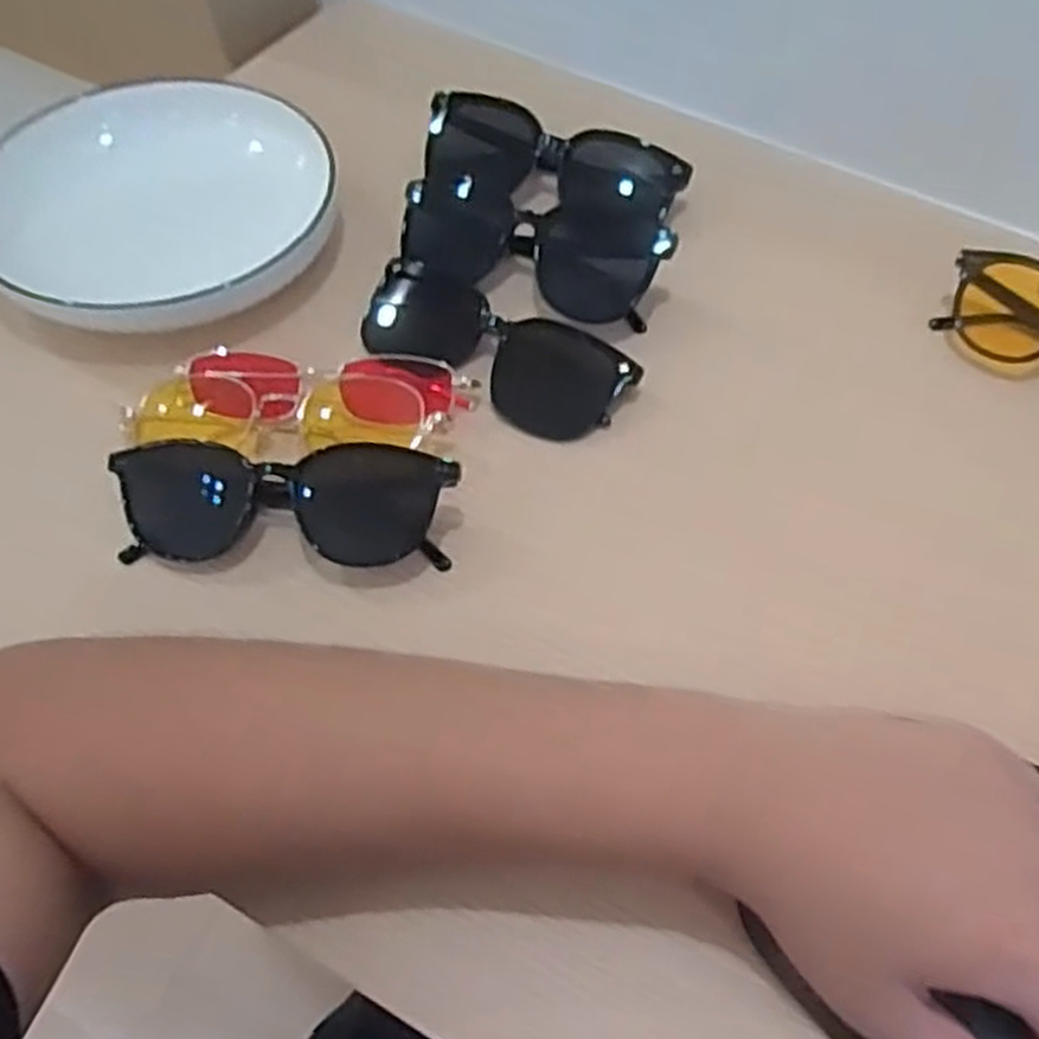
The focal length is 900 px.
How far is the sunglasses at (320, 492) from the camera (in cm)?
37.6
